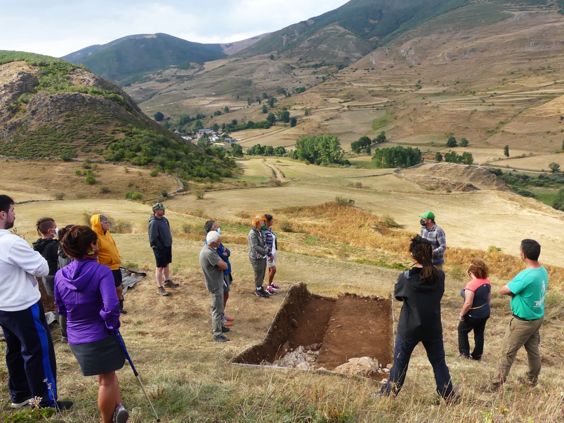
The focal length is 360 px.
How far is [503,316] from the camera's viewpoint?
8.27m

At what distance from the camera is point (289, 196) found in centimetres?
3404

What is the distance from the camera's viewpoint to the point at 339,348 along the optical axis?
757 centimetres

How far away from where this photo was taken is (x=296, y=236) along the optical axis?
20.9 metres

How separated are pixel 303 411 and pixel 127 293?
6.78m

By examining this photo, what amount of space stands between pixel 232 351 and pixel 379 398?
3.13 meters

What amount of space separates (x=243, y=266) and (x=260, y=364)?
17.5 feet

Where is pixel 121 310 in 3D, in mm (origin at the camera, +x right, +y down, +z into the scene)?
(-3453, 2149, 7695)

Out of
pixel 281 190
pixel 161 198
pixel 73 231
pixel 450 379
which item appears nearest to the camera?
pixel 73 231

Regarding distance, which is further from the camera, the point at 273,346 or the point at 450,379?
the point at 273,346

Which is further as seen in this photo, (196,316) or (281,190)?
(281,190)

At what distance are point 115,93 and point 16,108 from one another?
15.4 meters

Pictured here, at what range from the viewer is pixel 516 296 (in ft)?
14.6

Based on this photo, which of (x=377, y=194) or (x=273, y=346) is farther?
(x=377, y=194)

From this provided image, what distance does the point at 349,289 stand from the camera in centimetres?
1046

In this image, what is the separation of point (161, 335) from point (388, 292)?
617cm

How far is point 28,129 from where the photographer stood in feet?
144

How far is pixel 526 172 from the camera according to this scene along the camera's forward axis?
74.8m

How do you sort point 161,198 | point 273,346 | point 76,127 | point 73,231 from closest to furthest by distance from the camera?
point 73,231
point 273,346
point 161,198
point 76,127

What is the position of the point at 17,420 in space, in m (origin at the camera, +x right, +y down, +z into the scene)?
(-2.34, 1.85, 3.13)

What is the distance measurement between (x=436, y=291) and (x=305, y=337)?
509 centimetres

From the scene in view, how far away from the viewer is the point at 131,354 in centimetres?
571

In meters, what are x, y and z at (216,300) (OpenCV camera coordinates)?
(-1.22, 1.65, 6.61)
